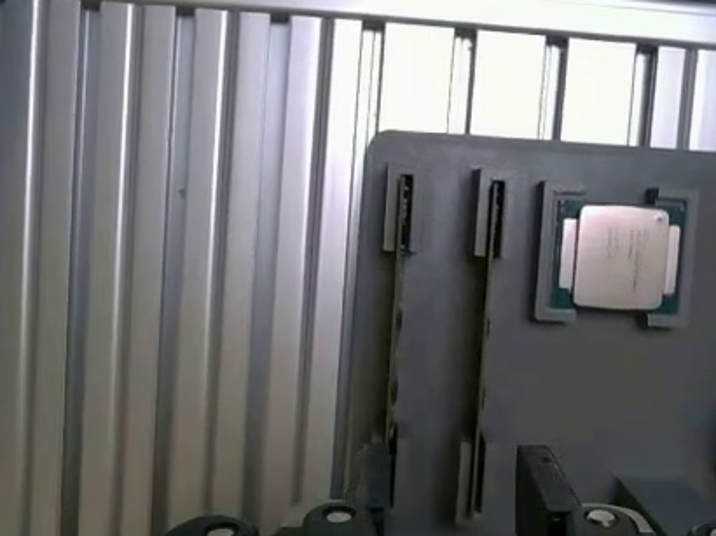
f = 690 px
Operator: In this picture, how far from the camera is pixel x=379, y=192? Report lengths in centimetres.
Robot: 29.0
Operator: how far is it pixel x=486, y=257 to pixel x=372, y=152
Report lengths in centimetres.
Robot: 6.6
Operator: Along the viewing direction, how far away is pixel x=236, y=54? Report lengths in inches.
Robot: 11.6
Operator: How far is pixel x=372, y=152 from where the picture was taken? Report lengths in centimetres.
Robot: 29.0
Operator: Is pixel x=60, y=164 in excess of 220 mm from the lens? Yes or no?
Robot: Yes.
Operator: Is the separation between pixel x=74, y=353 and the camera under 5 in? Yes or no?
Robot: No.
